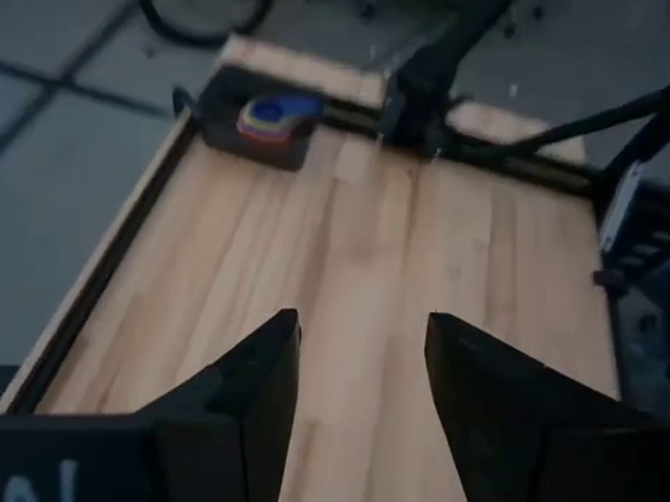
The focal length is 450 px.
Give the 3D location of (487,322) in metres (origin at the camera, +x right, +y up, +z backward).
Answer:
(0.224, -0.106, -0.666)

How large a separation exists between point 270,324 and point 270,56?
0.924 meters

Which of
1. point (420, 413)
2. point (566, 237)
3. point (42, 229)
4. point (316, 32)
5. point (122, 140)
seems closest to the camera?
point (420, 413)

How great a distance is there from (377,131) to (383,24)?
6.550 ft

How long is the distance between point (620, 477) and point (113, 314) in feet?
2.024

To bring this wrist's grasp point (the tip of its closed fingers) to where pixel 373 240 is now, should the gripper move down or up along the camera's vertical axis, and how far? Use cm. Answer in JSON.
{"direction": "up", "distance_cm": 3.7}

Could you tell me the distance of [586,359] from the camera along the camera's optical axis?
2.169ft

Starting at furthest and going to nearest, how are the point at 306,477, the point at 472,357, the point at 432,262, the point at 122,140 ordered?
the point at 122,140
the point at 432,262
the point at 306,477
the point at 472,357

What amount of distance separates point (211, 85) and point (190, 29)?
5.659ft

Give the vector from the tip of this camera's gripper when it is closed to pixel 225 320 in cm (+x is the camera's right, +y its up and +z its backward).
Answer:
(-15.4, -7.2, -48.8)

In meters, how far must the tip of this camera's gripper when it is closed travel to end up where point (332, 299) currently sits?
0.536

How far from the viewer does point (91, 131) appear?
1.801m

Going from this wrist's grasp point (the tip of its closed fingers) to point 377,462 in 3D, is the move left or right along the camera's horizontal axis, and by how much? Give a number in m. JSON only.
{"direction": "right", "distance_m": 0.042}

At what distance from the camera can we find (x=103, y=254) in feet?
1.981

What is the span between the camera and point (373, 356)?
23.87 inches

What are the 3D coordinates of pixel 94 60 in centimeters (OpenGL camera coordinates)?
(-110.6, 87.5, -205.0)

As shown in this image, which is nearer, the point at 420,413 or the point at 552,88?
the point at 420,413

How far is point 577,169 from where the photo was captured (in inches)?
33.51

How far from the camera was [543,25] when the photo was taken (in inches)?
109.79

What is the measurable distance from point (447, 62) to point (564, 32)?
263.3 centimetres

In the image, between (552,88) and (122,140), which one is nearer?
(122,140)

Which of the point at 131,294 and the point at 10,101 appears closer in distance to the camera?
the point at 131,294

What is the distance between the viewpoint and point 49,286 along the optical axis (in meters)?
1.404

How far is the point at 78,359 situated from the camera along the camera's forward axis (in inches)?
21.11

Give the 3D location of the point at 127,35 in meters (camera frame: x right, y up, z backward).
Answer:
(-1.017, 1.057, -2.193)

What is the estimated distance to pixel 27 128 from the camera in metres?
1.757

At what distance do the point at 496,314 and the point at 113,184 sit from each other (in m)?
1.495
